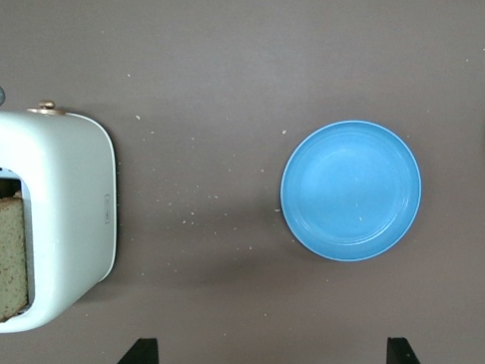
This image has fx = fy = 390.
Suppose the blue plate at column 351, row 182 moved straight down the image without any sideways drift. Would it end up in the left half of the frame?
no

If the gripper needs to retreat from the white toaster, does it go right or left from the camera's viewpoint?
right

